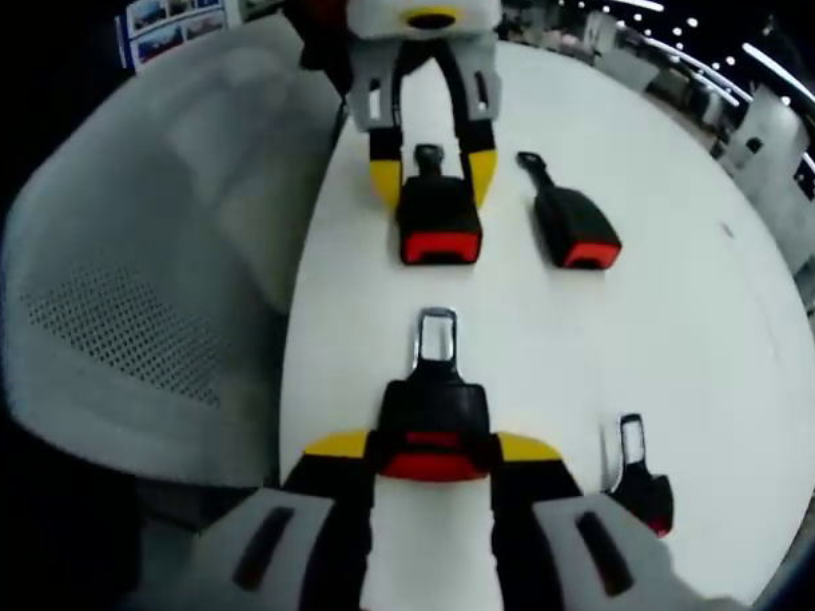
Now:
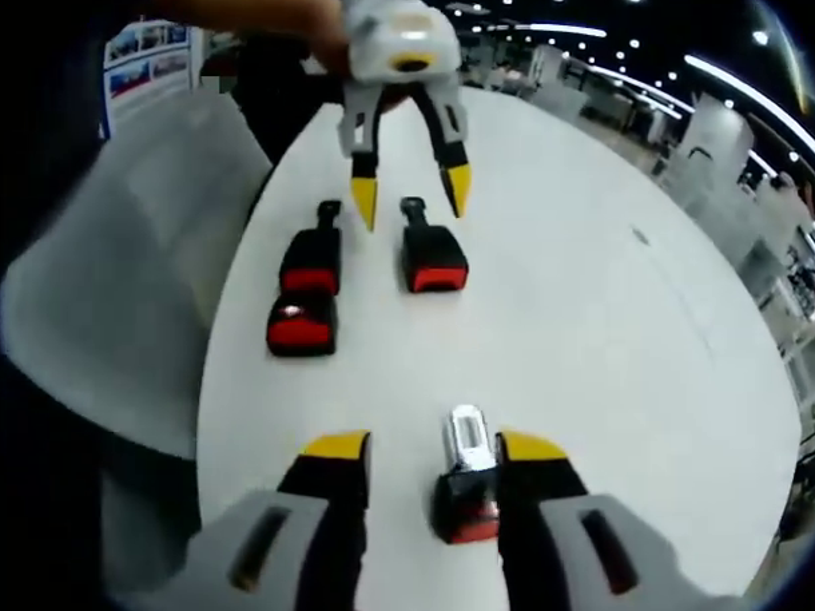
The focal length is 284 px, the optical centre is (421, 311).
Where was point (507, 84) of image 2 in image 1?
[562, 48]
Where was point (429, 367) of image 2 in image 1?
[587, 364]
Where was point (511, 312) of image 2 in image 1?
[650, 303]
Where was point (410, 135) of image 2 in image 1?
hidden
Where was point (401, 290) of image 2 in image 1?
[546, 265]
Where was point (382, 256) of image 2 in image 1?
[515, 218]
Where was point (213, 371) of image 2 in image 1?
[297, 363]
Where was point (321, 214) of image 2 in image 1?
[427, 161]
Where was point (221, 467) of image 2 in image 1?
hidden
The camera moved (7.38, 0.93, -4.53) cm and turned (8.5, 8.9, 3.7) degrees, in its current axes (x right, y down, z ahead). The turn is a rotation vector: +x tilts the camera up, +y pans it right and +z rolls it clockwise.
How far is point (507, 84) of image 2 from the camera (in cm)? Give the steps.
In image 1: (562, 48)
Lens distortion: too large to triangulate
Depth: about 352.4 cm
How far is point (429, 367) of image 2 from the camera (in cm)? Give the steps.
In image 1: (587, 364)
Lens distortion: too large to triangulate
Depth: about 20.2 cm
